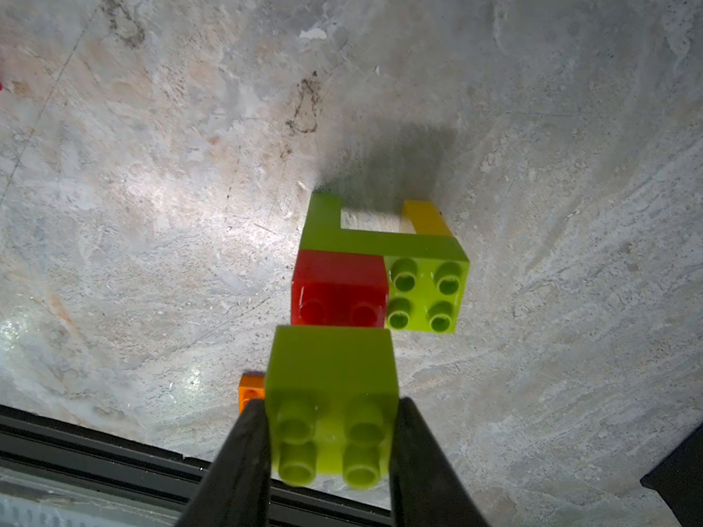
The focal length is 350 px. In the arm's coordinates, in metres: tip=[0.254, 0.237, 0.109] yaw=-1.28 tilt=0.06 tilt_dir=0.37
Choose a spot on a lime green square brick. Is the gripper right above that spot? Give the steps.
Lime green square brick: at (333, 363)
Going straight down, the gripper lands at: (327, 417)
Error right in the image ~ 0.001 m
Error up in the image ~ 0.021 m
Image right, in the arm's axes = (cos(yaw), sin(yaw)) = (cos(-1.28), sin(-1.28)) = (0.287, -0.958)
Image up, in the arm's axes = (-sin(yaw), cos(yaw)) = (0.958, 0.287)
Move = error right * image right + error up * image up = 0.001 * (0.287, -0.958) + 0.021 * (0.958, 0.287) = (0.020, 0.005) m
Target = tip + move = (0.254, 0.237) + (0.020, 0.005) = (0.274, 0.242) m
Distance to move = sqrt(0.020**2 + 0.005**2) = 0.021 m
Lined up (within 0.02 m)? 0.021 >= 0.02, so no
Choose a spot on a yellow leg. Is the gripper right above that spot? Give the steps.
Yellow leg: at (423, 218)
Going straight down, the gripper lands at: (327, 417)
Error right in the image ~ 0.044 m
Error up in the image ~ 0.021 m
Image right, in the arm's axes = (cos(yaw), sin(yaw)) = (cos(-1.28), sin(-1.28)) = (0.287, -0.958)
Image up, in the arm's axes = (-sin(yaw), cos(yaw)) = (0.958, 0.287)
Move = error right * image right + error up * image up = 0.044 * (0.287, -0.958) + 0.021 * (0.958, 0.287) = (0.033, -0.036) m
Target = tip + move = (0.254, 0.237) + (0.033, -0.036) = (0.287, 0.201) m
Distance to move = sqrt(0.033**2 + (-0.036)**2) = 0.049 m
Lined up (within 0.02 m)? 0.049 >= 0.02, so no
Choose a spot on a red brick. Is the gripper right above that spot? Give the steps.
Red brick: at (336, 282)
Going straight down, the gripper lands at: (327, 417)
Error right in the image ~ 0.002 m
Error up in the image ~ 0.023 m
Image right, in the arm's axes = (cos(yaw), sin(yaw)) = (cos(-1.28), sin(-1.28)) = (0.287, -0.958)
Image up, in the arm's axes = (-sin(yaw), cos(yaw)) = (0.958, 0.287)
Move = error right * image right + error up * image up = 0.002 * (0.287, -0.958) + 0.023 * (0.958, 0.287) = (0.023, 0.005) m
Target = tip + move = (0.254, 0.237) + (0.023, 0.005) = (0.277, 0.242) m
Distance to move = sqrt(0.023**2 + 0.005**2) = 0.024 m
Lined up (within 0.02 m)? 0.024 >= 0.02, so no
